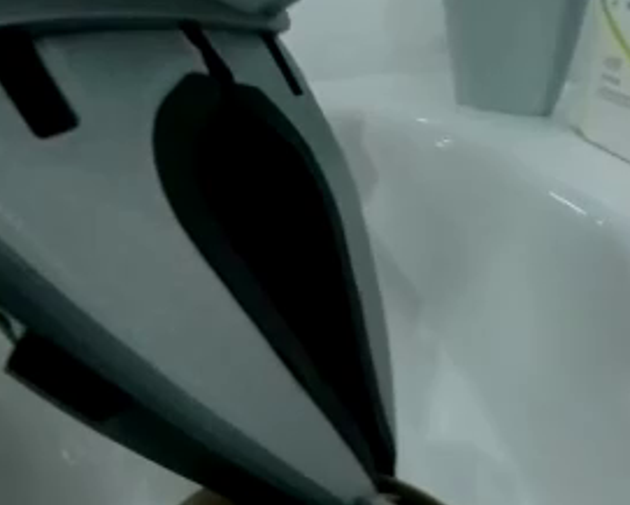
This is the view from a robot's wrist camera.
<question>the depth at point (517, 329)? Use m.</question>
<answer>Roughly 0.122 m.</answer>
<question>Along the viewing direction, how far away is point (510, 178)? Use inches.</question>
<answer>Roughly 4.8 in.</answer>
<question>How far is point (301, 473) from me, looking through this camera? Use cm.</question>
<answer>Roughly 6.1 cm.</answer>
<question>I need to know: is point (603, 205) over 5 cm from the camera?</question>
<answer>Yes.</answer>
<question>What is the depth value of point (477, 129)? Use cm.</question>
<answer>Roughly 15.0 cm.</answer>
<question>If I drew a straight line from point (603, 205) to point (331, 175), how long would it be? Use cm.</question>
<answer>Roughly 8.3 cm.</answer>
